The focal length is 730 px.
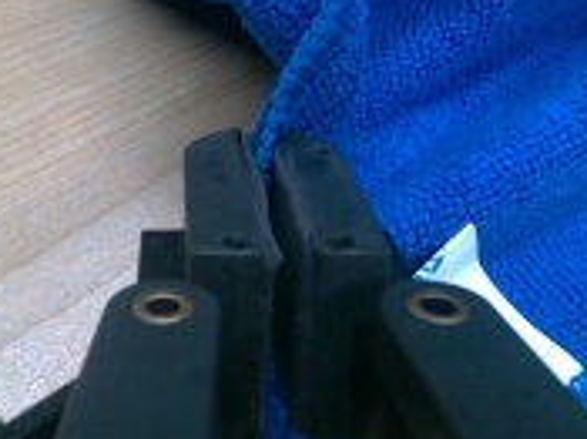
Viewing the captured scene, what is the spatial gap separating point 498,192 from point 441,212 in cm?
1.2

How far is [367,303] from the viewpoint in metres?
0.079

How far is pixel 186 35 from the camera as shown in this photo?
0.148 m

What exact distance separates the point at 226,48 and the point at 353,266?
0.275 feet

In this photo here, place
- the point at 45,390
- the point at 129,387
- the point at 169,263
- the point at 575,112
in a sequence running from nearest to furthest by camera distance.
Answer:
1. the point at 129,387
2. the point at 169,263
3. the point at 45,390
4. the point at 575,112

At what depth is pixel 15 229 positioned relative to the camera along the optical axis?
121mm

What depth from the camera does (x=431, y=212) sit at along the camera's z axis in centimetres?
11.4

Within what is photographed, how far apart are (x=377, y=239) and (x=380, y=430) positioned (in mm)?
19

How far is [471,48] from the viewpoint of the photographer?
13.4 centimetres

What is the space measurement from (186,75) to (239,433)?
8.3 centimetres

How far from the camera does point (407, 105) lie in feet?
0.429

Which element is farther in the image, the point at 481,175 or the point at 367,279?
the point at 481,175

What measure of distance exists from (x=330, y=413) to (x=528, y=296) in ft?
0.158

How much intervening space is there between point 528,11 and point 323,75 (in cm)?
5.1

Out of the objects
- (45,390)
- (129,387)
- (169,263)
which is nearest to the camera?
(129,387)

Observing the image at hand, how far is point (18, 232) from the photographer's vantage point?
12.1cm

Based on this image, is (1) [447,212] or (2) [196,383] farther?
(1) [447,212]

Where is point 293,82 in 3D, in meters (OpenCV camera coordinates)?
(0.000, -0.021, 0.109)

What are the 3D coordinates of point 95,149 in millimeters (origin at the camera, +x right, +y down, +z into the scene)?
(-37, -13, 131)

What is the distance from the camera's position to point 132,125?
0.135 meters

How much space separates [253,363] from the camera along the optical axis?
7.9cm

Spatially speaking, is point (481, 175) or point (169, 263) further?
point (481, 175)

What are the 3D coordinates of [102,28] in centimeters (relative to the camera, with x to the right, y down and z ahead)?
(-3.9, -3.9, 14.4)
